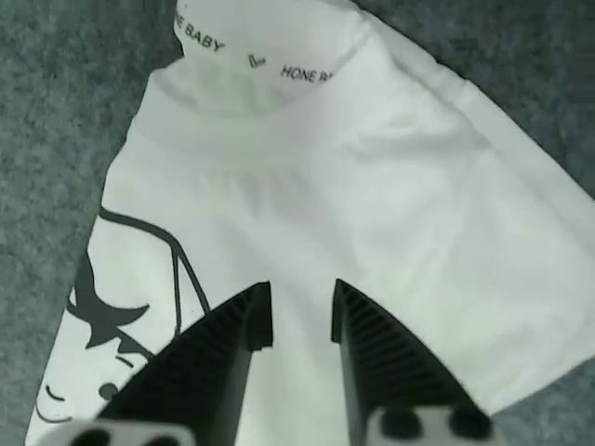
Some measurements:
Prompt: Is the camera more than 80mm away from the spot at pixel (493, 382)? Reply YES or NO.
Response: YES.

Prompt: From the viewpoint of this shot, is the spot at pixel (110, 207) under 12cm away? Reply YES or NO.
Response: NO.

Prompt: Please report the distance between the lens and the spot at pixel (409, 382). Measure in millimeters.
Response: 87mm.

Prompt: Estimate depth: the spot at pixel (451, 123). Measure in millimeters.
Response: 169mm.

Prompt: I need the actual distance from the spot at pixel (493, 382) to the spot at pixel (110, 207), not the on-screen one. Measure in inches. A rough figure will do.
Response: 7in.

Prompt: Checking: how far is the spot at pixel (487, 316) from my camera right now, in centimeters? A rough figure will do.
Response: 18cm.

